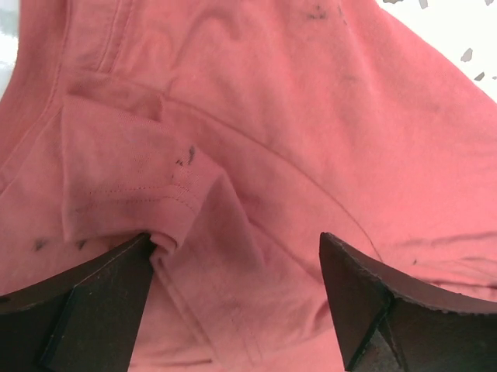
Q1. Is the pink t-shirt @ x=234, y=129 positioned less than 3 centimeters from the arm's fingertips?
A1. No.

